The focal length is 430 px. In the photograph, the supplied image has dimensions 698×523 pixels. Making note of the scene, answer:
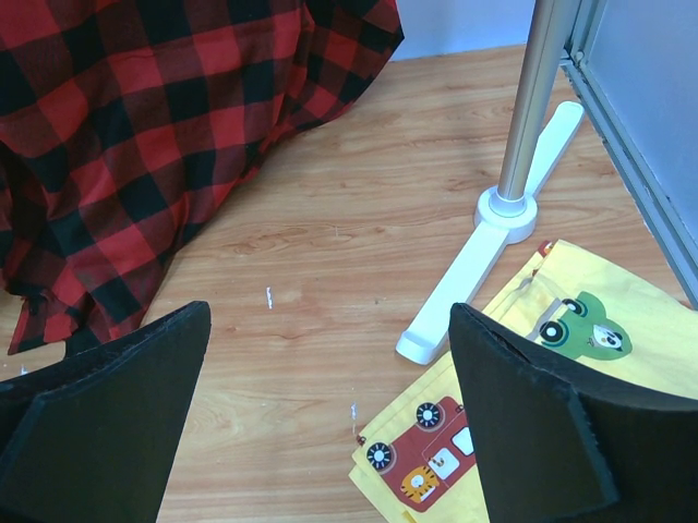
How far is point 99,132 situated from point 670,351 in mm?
514

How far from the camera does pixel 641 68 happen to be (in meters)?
0.505

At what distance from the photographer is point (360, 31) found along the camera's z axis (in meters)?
0.512

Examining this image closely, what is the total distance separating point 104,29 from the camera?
1.164ft

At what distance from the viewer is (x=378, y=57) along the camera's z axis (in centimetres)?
53.5

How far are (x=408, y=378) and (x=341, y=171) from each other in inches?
10.62

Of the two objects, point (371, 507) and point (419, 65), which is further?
point (419, 65)

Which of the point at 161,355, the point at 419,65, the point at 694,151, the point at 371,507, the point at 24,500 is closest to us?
the point at 24,500

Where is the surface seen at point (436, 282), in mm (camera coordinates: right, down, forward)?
(88, 23, 409)

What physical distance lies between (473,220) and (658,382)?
213 millimetres

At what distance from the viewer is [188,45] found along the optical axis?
0.390 metres

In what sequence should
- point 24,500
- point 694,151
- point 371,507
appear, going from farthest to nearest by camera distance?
1. point 694,151
2. point 371,507
3. point 24,500

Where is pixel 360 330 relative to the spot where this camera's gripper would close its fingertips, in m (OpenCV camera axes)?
(0.020, 0.047, 0.241)

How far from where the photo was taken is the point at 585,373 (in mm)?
86

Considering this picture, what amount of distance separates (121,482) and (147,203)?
0.388 metres

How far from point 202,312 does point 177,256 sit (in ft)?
1.176

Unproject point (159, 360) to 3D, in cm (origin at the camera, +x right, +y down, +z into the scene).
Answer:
(-4.9, 2.7, 11.2)

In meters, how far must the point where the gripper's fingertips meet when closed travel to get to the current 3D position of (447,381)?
0.226

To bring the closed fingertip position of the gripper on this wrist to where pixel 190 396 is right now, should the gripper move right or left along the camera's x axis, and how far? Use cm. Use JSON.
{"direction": "left", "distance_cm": 4.3}

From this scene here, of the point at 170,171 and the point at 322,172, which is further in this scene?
the point at 322,172

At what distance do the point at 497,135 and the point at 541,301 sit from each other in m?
0.248

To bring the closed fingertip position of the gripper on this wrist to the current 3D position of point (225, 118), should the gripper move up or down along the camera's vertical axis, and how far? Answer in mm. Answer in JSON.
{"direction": "up", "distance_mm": 164}

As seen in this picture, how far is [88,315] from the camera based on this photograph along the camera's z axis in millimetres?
429

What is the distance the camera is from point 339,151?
1.777ft

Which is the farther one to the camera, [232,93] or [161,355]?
[232,93]

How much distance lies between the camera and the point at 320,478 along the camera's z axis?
32.1 cm

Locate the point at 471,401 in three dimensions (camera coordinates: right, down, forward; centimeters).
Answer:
(3.7, 4.2, 12.5)
